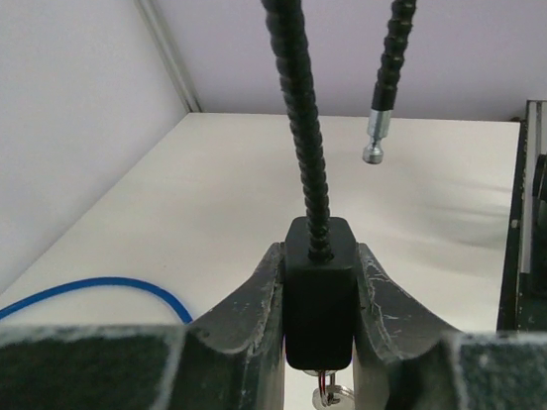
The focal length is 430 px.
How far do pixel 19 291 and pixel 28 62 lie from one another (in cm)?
35.6

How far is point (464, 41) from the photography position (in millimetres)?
673

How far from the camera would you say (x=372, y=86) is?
31.65 inches

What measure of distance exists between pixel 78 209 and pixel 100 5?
0.373m

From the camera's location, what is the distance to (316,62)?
82.0 cm

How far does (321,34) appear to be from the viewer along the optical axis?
2.547 ft

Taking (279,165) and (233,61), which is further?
(233,61)

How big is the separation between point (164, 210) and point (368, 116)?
1.408 feet

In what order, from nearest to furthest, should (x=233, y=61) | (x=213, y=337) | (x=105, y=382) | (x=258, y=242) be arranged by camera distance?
(x=105, y=382) → (x=213, y=337) → (x=258, y=242) → (x=233, y=61)

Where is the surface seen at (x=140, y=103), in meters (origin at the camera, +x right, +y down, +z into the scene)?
(-0.269, -0.209, 0.912)

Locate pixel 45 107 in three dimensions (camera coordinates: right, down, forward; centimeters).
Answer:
(-37.2, -16.1, 75.0)

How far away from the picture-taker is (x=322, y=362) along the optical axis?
0.111 metres

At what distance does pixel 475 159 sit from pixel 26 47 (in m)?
0.723

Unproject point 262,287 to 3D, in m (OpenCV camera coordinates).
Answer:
(-0.002, 0.020, 0.102)

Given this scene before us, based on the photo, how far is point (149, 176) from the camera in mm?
848

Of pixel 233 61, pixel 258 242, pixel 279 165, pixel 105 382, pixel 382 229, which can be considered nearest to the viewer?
pixel 105 382

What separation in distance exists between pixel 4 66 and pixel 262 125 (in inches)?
16.77

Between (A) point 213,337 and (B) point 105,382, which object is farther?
(A) point 213,337

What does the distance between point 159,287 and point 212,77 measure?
0.524 m

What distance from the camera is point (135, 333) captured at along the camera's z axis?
0.040m

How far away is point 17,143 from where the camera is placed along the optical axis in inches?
28.32

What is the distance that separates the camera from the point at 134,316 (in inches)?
23.36

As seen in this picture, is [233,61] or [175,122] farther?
[175,122]
